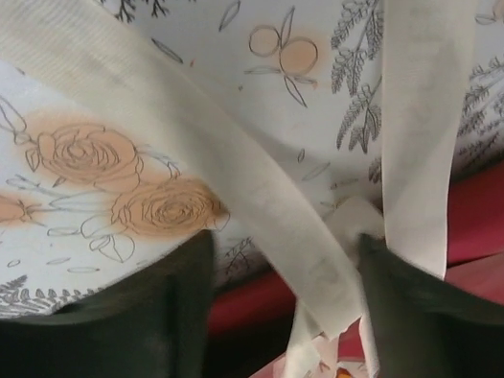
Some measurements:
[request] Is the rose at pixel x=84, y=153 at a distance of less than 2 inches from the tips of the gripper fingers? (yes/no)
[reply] No.
